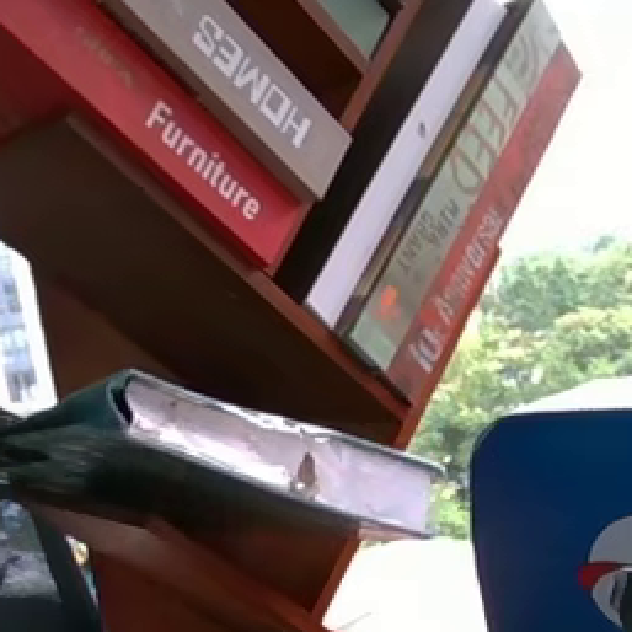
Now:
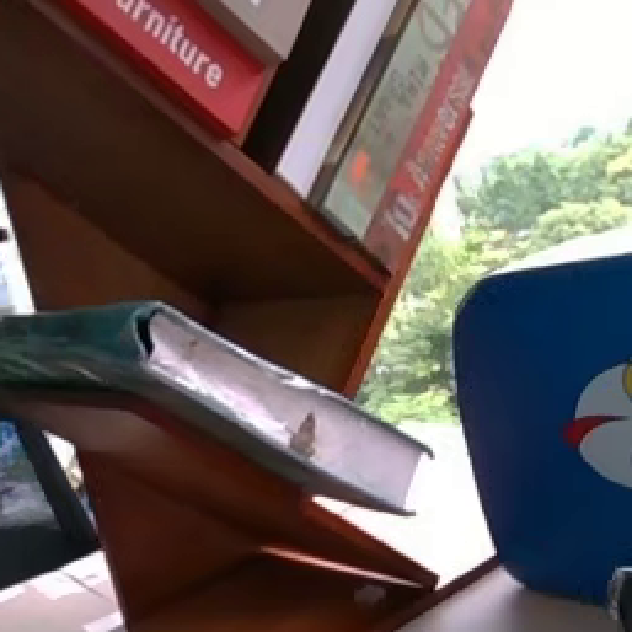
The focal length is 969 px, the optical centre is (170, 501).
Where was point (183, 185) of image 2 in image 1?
[212, 306]
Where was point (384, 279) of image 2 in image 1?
[405, 408]
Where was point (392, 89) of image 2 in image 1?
[422, 229]
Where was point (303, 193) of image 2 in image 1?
[330, 323]
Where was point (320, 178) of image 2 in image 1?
[348, 310]
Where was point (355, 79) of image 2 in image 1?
[387, 217]
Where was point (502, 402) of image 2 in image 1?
[516, 539]
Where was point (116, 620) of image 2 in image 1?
out of view
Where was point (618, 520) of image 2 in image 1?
out of view
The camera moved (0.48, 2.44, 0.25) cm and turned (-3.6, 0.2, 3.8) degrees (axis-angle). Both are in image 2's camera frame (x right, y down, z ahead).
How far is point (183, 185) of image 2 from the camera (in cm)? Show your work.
In image 1: (212, 306)
Lens distortion: small
Without the rotation = (212, 306) rotated by (3.6, -0.2, -3.8) degrees = (194, 240)
Disparity in y = 240 - 185 = 55 px
Pixels from centre = 240 - 501 = -261 px
Depth = (focal length · move down - pixels from centre · move ahead) / disparity = (969 · 2.44 - (-261) · 0.25) / 55 = (2364.36 - (-65.25)) / 55 = 2429.61 / 55 = 44.2 cm
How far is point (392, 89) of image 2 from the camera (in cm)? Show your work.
In image 1: (422, 229)
Lens distortion: small
Without the rotation = (422, 229) rotated by (3.6, -0.2, -3.8) degrees = (403, 146)
Disparity in y = 146 - 89 = 57 px
Pixels from centre = 146 - 501 = -355 px
Depth = (focal length · move down - pixels from centre · move ahead) / disparity = (969 · 2.44 - (-355) · 0.25) / 57 = (2364.36 - (-88.75)) / 57 = 2453.11 / 57 = 43.0 cm
